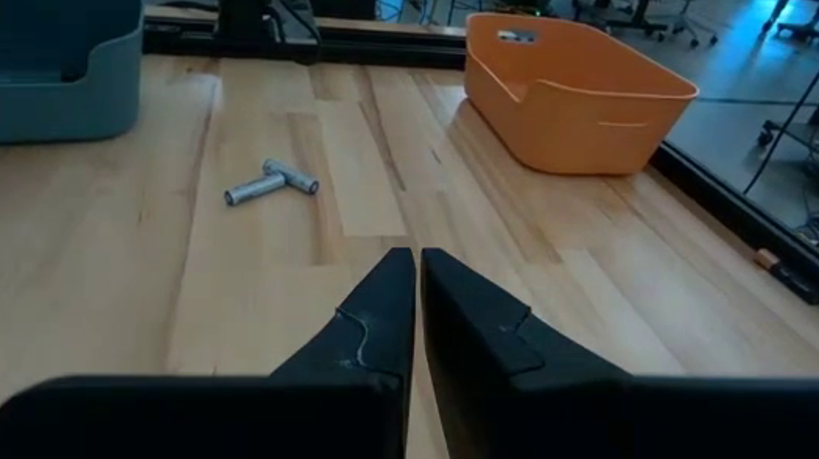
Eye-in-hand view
Q: Left or right: which way must the jaws travel to line up with the battery near (x=268, y=184)?
A: Left.
Q: Advance the TCP 10 cm along its approach direction: would it remain short of the battery near (x=268, y=184)?
A: Yep.
